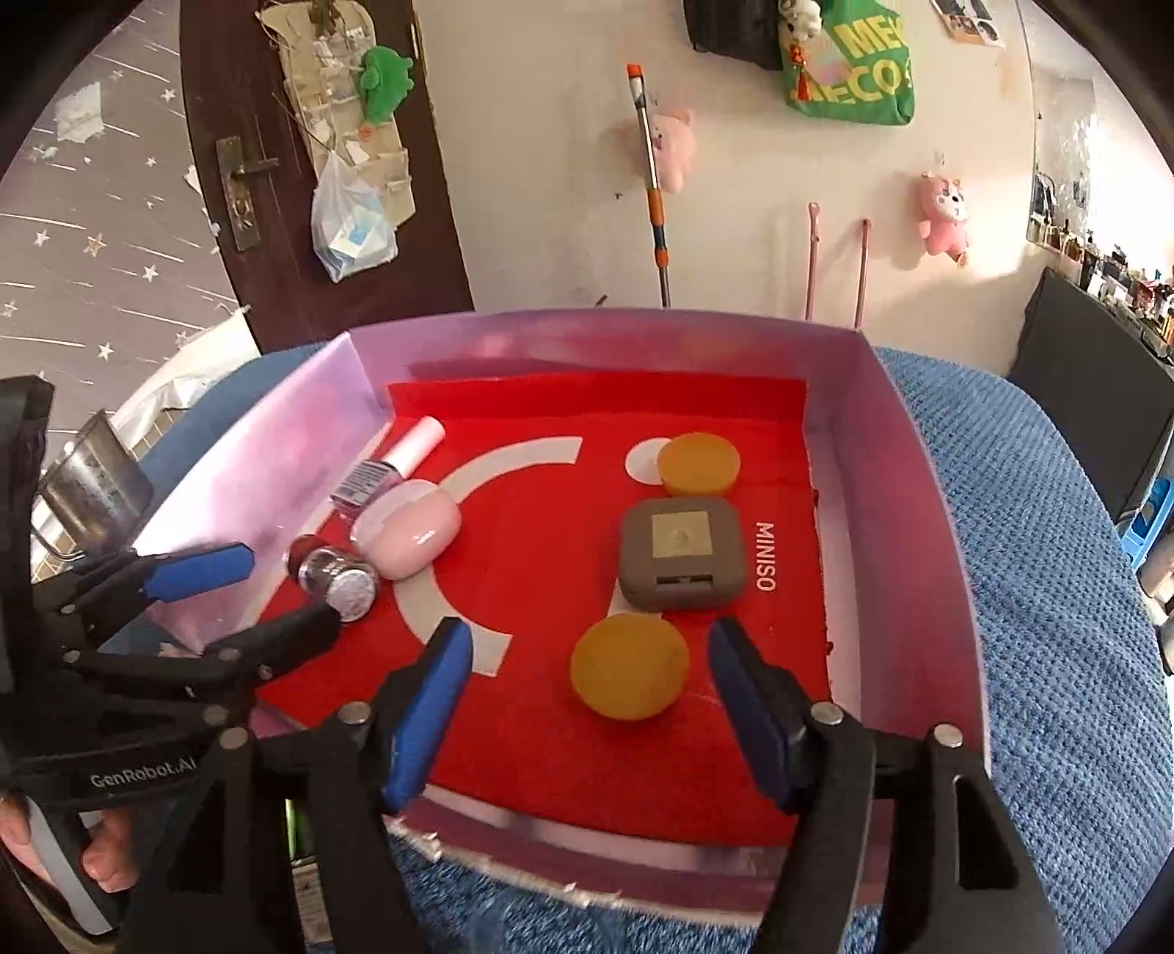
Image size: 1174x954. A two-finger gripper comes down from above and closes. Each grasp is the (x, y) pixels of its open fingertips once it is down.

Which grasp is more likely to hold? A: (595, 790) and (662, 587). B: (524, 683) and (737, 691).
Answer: B

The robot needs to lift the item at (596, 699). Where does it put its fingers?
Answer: [[542, 687], [718, 667]]

